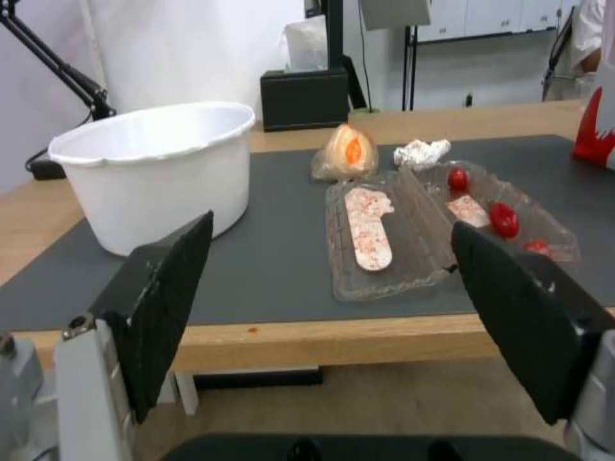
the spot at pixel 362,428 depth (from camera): 1.076 meters
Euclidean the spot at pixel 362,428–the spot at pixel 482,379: 0.507 meters
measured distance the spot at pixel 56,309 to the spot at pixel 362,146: 0.394 meters
